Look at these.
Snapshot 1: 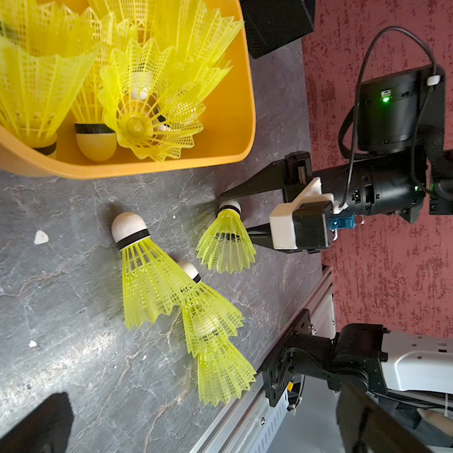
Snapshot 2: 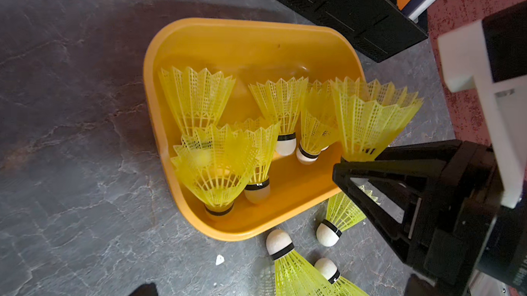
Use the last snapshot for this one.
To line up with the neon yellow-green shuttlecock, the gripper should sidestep right.
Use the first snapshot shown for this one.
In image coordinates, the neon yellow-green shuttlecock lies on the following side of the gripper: left.
